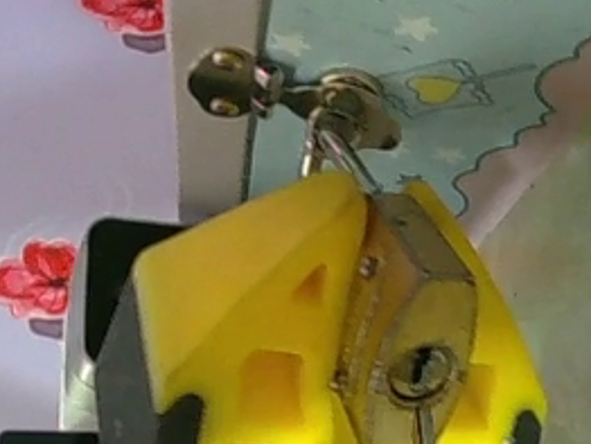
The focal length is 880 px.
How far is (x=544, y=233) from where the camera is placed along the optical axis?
248 millimetres

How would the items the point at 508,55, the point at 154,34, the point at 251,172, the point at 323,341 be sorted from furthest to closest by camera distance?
the point at 154,34
the point at 251,172
the point at 508,55
the point at 323,341

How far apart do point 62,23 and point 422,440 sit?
808 mm

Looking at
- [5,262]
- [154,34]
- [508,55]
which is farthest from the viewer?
[154,34]

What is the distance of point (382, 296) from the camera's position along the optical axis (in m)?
0.112

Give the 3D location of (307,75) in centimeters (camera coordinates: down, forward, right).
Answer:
(-2.5, 15.4, 0.3)

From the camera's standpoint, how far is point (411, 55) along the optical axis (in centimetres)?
14.5

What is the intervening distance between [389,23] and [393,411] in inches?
2.42

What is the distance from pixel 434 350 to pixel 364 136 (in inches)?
2.31

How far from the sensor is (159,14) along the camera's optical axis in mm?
868

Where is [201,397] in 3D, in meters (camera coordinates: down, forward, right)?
(0.023, 0.116, -0.012)

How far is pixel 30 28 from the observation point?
85.4cm

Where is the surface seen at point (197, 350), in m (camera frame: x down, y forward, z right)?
(0.017, 0.116, -0.012)

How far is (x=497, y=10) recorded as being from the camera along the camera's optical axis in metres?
0.131

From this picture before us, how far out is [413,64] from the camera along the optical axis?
147 millimetres

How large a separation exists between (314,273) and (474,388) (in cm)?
3.4

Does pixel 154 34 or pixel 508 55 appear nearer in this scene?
pixel 508 55

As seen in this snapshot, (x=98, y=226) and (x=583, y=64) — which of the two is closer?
(x=583, y=64)

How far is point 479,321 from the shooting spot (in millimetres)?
127

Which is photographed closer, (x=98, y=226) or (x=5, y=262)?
(x=98, y=226)

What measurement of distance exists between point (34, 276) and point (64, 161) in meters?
0.107

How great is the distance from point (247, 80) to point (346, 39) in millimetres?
21

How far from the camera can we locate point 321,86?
0.509ft
